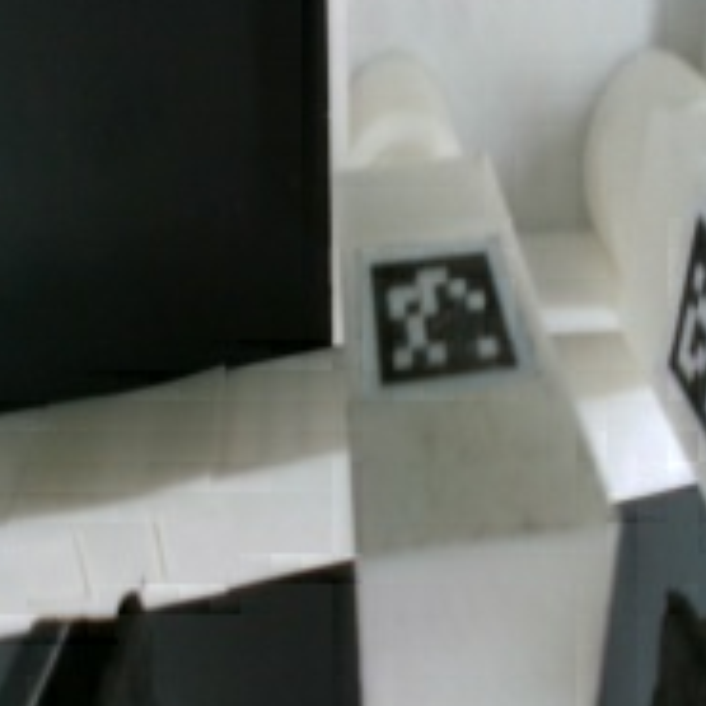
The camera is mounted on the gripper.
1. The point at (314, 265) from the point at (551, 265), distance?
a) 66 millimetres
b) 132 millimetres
a) 66 millimetres
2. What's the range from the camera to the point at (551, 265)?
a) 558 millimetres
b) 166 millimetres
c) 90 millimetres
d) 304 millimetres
b) 166 millimetres
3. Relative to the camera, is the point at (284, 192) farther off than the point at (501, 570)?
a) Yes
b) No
a) Yes
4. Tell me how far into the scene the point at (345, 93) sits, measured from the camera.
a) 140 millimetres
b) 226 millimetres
a) 140 millimetres
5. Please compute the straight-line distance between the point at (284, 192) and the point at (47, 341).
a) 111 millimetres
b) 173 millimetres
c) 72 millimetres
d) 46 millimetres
c) 72 millimetres
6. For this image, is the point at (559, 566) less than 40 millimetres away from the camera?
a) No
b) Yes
a) No
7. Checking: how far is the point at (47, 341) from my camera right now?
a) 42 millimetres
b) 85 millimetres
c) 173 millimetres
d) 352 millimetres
c) 173 millimetres
